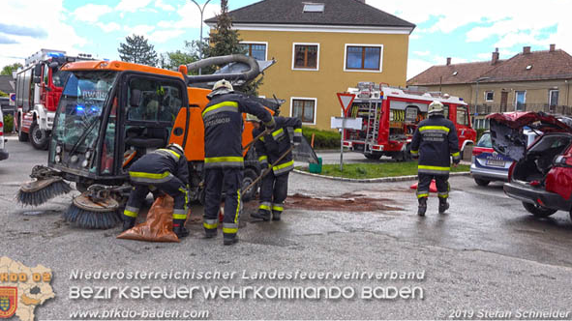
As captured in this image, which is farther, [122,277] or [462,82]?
[462,82]

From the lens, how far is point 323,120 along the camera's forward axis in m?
31.7

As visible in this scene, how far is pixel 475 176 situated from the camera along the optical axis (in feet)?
42.6

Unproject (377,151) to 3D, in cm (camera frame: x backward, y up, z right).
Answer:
(-1893, 36, 359)

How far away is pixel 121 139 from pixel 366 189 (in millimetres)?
6728

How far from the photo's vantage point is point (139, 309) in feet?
12.9

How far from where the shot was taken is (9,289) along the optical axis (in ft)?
13.8

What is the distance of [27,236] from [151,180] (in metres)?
1.66

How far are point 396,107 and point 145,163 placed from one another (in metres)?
14.8

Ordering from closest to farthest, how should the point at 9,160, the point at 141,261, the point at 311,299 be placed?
1. the point at 311,299
2. the point at 141,261
3. the point at 9,160

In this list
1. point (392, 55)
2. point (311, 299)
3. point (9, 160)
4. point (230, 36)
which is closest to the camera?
point (311, 299)

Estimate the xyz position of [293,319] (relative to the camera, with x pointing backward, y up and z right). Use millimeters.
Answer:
(-3874, -1273, 61)

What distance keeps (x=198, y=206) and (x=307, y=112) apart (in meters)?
24.2

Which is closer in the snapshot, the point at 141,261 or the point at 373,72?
the point at 141,261

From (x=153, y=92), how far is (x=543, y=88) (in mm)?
52647

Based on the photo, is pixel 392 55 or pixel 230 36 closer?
pixel 230 36

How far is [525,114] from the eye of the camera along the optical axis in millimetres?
8010

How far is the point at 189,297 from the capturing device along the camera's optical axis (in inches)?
166

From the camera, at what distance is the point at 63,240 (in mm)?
5709

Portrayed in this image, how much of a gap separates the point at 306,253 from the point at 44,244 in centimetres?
303

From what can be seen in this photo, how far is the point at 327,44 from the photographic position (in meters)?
31.1

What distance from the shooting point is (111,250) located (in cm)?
538

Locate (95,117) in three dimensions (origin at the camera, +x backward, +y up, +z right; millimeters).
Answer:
(-6639, 596, -2640)
